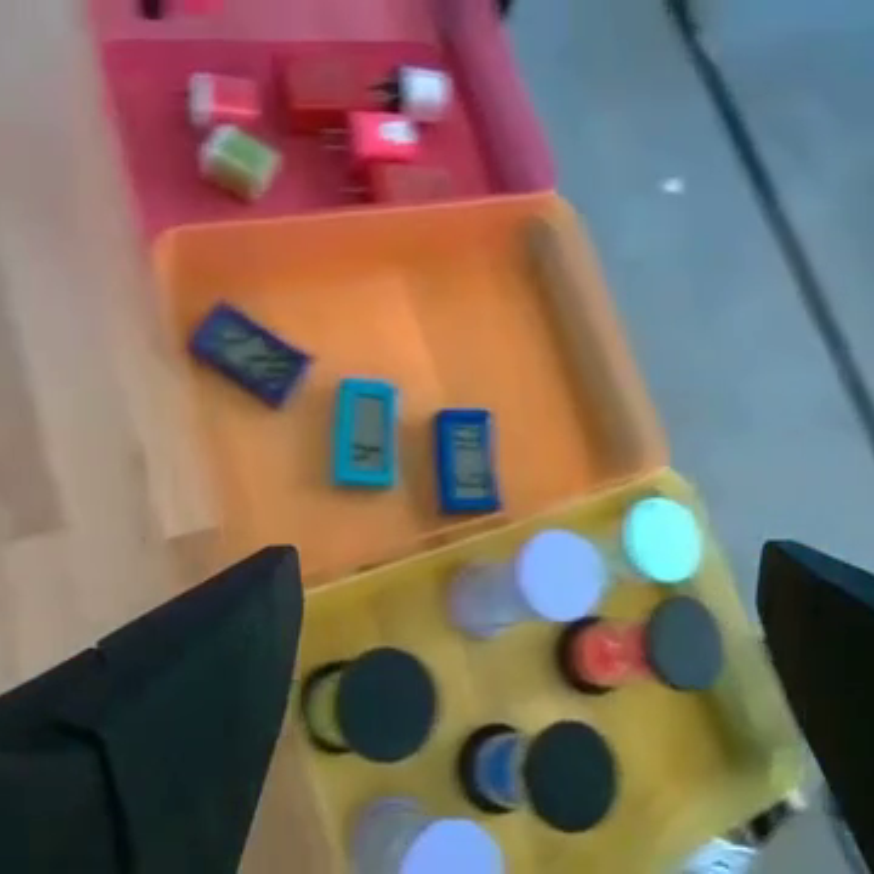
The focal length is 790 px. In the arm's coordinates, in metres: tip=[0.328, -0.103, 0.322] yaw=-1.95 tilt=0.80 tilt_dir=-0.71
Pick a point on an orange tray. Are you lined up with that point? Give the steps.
Orange tray: at (566, 316)
Spot straight below the gripper: (286, 701)
Error right in the picture ~ 0.158 m
Error up in the picture ~ 0.243 m
Picture right, in the arm's axes = (cos(yaw), sin(yaw)) = (cos(-1.95), sin(-1.95)) = (-0.370, -0.929)
Picture up, in the arm's axes = (-sin(yaw), cos(yaw)) = (0.929, -0.370)
Move = error right * picture right + error up * picture up = 0.158 * (-0.370, -0.929) + 0.243 * (0.929, -0.370) = (0.167, -0.237) m
Goal = tip + move = (0.328, -0.103) + (0.167, -0.237) = (0.495, -0.340) m
Length of the move = sqrt(0.167**2 + (-0.237)**2) = 0.290 m
Lined up (within 0.02 m)? 0.290 >= 0.02, so no
